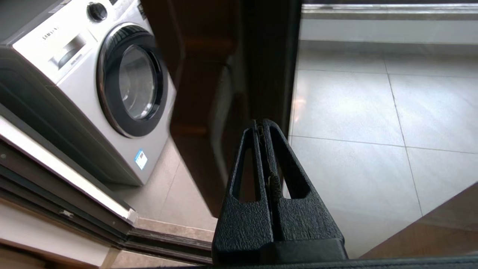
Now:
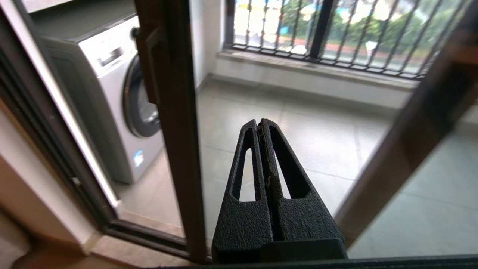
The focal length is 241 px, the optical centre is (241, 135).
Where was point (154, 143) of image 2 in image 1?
[156, 139]
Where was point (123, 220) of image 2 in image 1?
[139, 228]
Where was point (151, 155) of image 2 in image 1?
[155, 152]
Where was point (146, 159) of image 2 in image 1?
[151, 157]
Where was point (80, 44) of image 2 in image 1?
[14, 46]
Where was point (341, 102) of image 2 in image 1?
[367, 49]
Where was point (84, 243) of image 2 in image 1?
[100, 265]
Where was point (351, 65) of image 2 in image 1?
out of view
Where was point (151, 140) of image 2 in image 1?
[150, 136]
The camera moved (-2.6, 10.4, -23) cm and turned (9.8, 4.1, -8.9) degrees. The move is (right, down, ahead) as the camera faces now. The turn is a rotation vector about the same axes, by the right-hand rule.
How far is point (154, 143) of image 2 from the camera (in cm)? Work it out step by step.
In image 1: (156, 139)
Lens distortion: small
With the camera's turn undone = (156, 139) rotated by (-9.8, -4.1, 8.9) degrees = (132, 166)
Disparity in y = 166 - 143 = 23 px
Pixels from centre = 166 - 135 = 31 px
Depth = (focal length × move down - pixels from centre × move ahead) / disparity = (241 × 10.4 - 31 × (-23)) / 23 = (2506.4 - (-713)) / 23 = 3219.4 / 23 = 140.0 cm
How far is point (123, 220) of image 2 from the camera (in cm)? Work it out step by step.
In image 1: (139, 228)
Lens distortion: small
With the camera's turn undone = (139, 228) rotated by (-9.8, -4.1, 8.9) degrees = (90, 263)
Disparity in y = 263 - 220 = 43 px
Pixels from centre = 263 - 135 = 128 px
Depth = (focal length × move down - pixels from centre × move ahead) / disparity = (241 × 10.4 - 128 × (-23)) / 43 = (2506.4 - (-2944)) / 43 = 5450.4 / 43 = 126.8 cm
